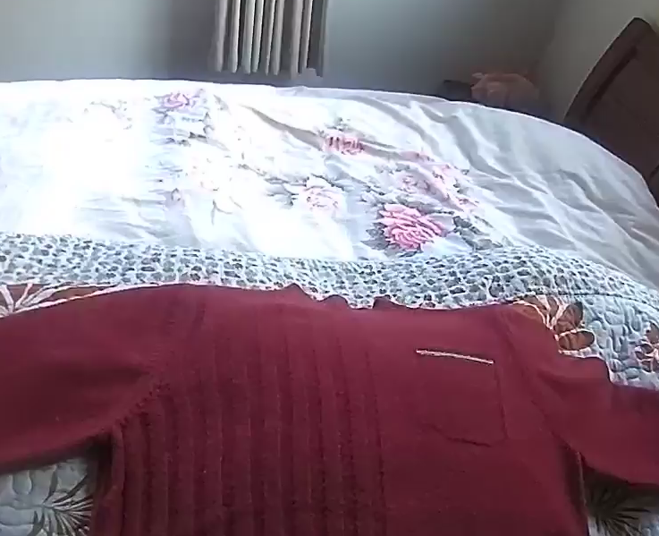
Question: What's the range from the camera to the spot at pixel (477,233)?
Answer: 115.6 centimeters.

Question: Does the camera see the spot at pixel (12,148) from a shorter distance than the spot at pixel (9,378)? Return a boolean.
Answer: False

Question: depth from camera for the spot at pixel (587,357)
Answer: 71.6 centimeters.

